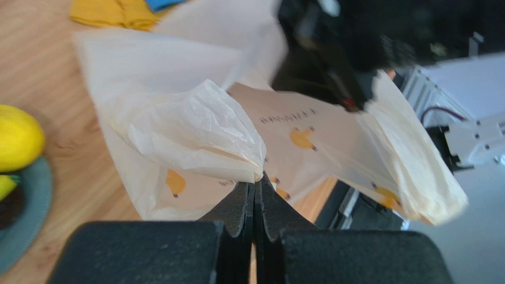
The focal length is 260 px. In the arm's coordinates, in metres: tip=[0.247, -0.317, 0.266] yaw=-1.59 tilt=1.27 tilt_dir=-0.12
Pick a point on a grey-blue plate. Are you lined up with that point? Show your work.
Grey-blue plate: at (32, 207)
Spot straight below the gripper: (203, 217)
Gap right in the image ~ -0.204 m
Gap up in the image ~ 0.001 m
Image right, in the arm's axes = (cos(yaw), sin(yaw)) = (cos(-1.59), sin(-1.59)) = (-0.019, -1.000)
Image up, in the arm's axes = (-sin(yaw), cos(yaw)) = (1.000, -0.019)
Move = gap right * image right + gap up * image up = -0.204 * (-0.019, -1.000) + 0.001 * (1.000, -0.019) = (0.005, 0.204) m
New position = tip + move = (0.247, -0.317) + (0.005, 0.204) = (0.252, -0.113) m
Distance to move = sqrt(0.005**2 + 0.204**2) = 0.204 m
Lined up (within 0.02 m)? 0.204 >= 0.02, so no
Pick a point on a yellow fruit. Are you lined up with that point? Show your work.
Yellow fruit: at (18, 139)
Spot straight below the gripper: (203, 217)
Gap right in the image ~ -0.212 m
Gap up in the image ~ 0.066 m
Image right, in the arm's axes = (cos(yaw), sin(yaw)) = (cos(-1.59), sin(-1.59)) = (-0.019, -1.000)
Image up, in the arm's axes = (-sin(yaw), cos(yaw)) = (1.000, -0.019)
Move = gap right * image right + gap up * image up = -0.212 * (-0.019, -1.000) + 0.066 * (1.000, -0.019) = (0.070, 0.211) m
New position = tip + move = (0.247, -0.317) + (0.070, 0.211) = (0.317, -0.106) m
Distance to move = sqrt(0.070**2 + 0.211**2) = 0.222 m
Lined up (within 0.02 m)? 0.222 >= 0.02, so no
